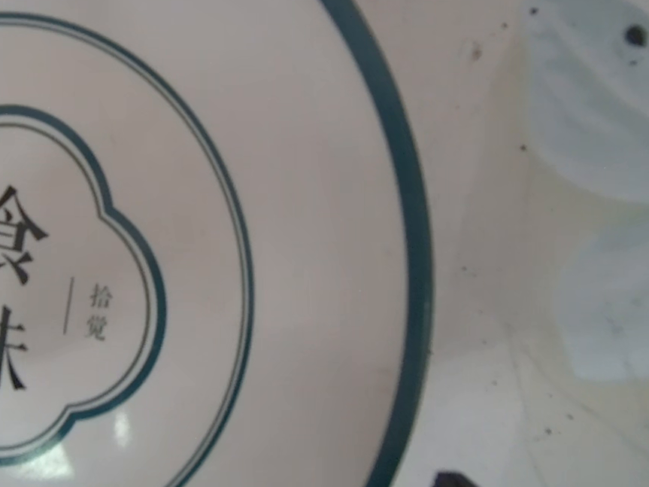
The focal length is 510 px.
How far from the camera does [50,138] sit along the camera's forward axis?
103 millimetres

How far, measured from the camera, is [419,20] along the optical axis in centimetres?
12.6

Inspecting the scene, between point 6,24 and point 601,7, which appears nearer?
point 6,24

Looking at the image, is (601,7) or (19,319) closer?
(19,319)

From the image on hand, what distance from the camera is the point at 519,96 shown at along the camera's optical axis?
130 mm

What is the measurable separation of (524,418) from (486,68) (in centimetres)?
7.6

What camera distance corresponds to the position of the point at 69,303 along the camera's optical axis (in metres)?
0.11

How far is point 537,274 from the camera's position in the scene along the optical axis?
0.14 meters

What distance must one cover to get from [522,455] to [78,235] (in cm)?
11.4

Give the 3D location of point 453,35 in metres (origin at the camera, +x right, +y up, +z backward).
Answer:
(0.028, 0.045, -0.127)

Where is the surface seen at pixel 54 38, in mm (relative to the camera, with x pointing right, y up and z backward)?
(-60, 43, -100)

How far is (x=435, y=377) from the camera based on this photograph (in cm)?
13.5

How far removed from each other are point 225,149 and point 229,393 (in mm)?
51

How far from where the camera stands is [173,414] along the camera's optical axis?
11.2 centimetres

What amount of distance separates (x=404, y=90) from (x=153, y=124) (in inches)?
2.35

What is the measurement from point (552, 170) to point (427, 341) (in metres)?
0.05

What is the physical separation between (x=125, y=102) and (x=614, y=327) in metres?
0.12

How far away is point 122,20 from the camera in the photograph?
10.2cm

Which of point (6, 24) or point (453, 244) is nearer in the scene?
point (6, 24)

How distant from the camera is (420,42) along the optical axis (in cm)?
12.6

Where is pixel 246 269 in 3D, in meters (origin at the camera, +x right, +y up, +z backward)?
(-0.018, -0.005, -0.112)
